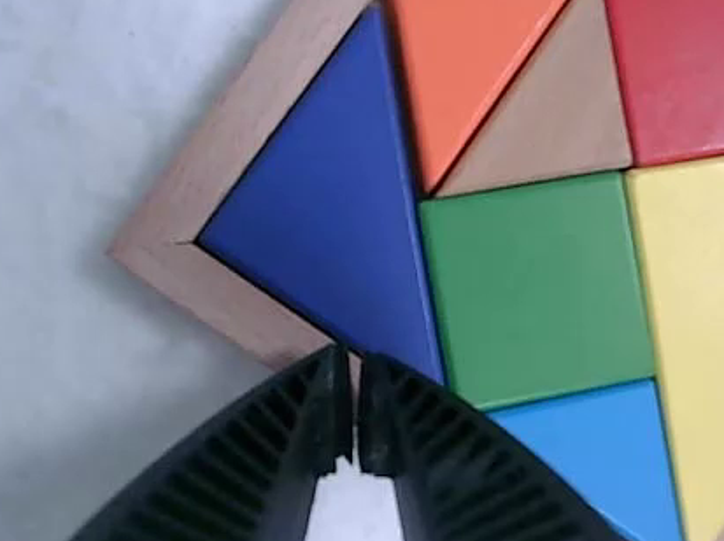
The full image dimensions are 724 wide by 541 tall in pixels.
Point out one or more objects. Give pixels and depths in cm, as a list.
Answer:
- tan triangle (553,121): 12.8 cm
- dark blue triangle (326,209): 12.8 cm
- green square (535,289): 12.7 cm
- orange parallelogram (482,9): 12.8 cm
- square wooden tray (291,81): 12.9 cm
- small light-blue triangle (596,454): 12.6 cm

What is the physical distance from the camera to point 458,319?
0.415 feet

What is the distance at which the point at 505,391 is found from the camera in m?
0.13

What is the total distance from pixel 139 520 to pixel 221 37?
0.256 ft

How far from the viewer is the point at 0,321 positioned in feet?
0.41

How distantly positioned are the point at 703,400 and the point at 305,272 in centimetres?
6.8

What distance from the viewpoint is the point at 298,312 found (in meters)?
0.13

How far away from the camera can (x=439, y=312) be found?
12.7cm

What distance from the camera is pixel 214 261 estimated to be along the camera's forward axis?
0.412 feet

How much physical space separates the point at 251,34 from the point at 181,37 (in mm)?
11

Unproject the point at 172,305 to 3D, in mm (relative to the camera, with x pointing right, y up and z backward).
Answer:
(-30, -6, -129)

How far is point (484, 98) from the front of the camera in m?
0.13

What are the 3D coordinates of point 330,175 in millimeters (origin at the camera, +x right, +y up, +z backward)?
(-5, 15, -128)

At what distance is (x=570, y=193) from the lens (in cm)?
12.8

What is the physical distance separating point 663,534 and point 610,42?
81 mm
